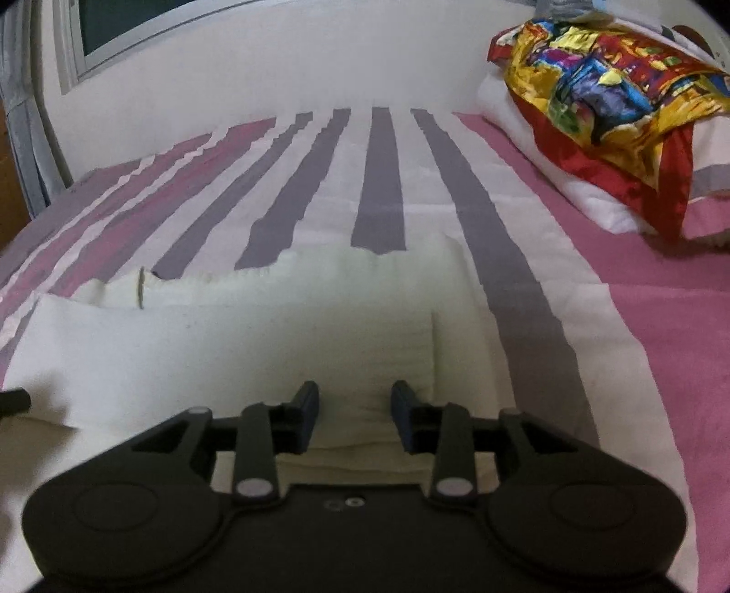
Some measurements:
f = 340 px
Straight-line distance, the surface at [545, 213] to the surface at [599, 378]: 22.6cm.
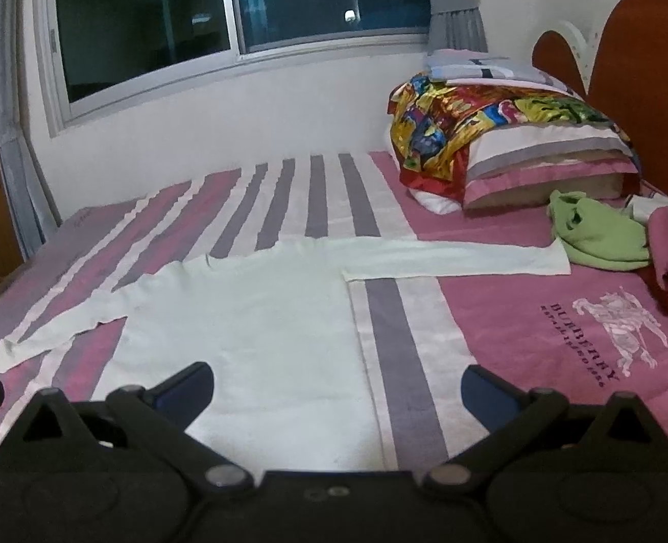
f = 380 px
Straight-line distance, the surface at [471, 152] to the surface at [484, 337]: 41.0cm.
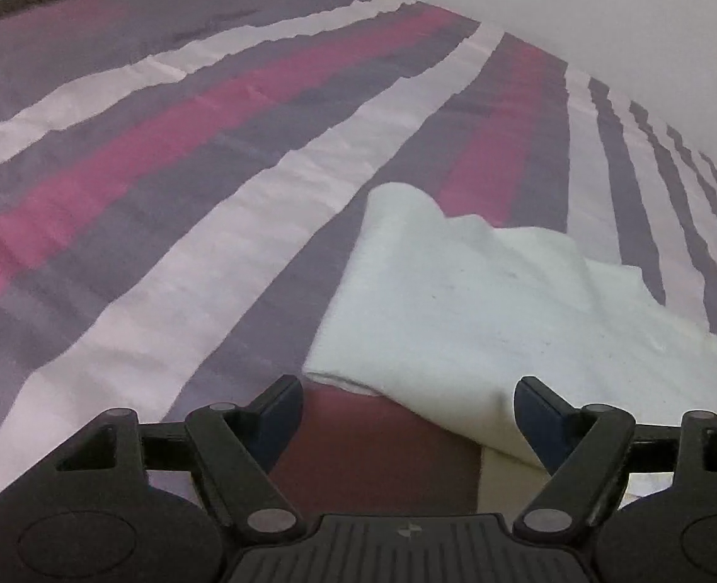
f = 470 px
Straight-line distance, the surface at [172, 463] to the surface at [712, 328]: 41.5cm.
